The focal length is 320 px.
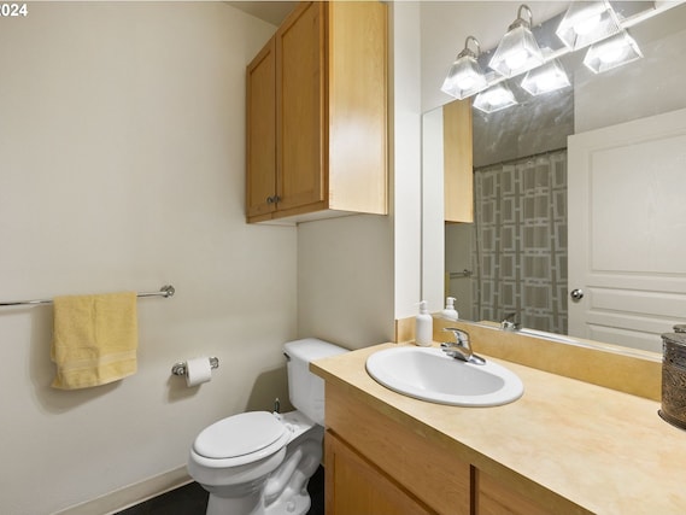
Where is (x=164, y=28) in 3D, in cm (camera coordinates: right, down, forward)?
(-91, -117, 169)

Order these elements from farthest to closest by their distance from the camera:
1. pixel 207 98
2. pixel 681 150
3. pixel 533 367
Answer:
pixel 207 98 > pixel 533 367 > pixel 681 150

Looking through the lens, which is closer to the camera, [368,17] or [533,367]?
[533,367]

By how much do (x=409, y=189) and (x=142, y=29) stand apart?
1541 millimetres

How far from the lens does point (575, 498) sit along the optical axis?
498 millimetres

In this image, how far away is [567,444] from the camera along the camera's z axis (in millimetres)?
644

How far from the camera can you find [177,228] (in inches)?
67.8

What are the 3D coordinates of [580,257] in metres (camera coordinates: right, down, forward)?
(0.77, 0.00, 1.00)

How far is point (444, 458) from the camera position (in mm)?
726

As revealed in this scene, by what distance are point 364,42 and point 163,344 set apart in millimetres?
1705

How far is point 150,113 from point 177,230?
591 millimetres

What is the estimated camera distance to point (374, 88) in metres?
1.36

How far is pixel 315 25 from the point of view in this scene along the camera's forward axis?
1.29 meters

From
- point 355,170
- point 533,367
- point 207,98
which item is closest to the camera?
point 533,367

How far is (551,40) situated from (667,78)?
1.26ft

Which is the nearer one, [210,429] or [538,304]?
[538,304]

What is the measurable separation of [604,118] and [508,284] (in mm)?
609

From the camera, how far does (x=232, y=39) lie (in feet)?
6.16

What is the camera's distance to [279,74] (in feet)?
5.10

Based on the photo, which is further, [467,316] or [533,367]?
[467,316]

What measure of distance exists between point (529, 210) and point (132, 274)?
1.78 m

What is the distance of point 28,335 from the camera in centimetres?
141

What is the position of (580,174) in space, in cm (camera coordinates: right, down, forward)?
(76, -27, 99)
